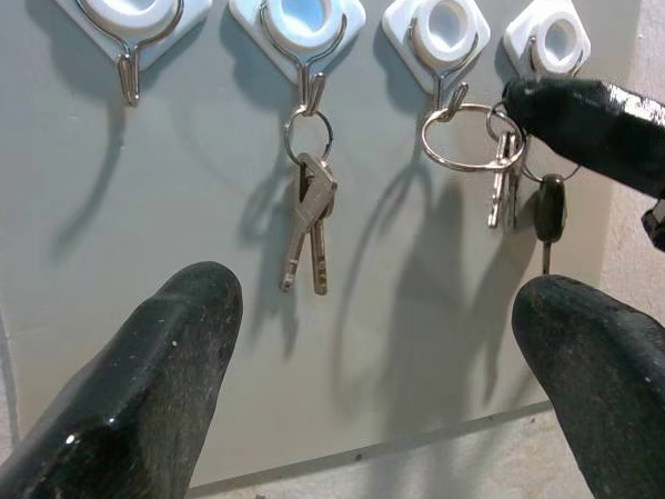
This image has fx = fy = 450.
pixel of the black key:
(551, 212)
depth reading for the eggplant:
can't see any eggplant
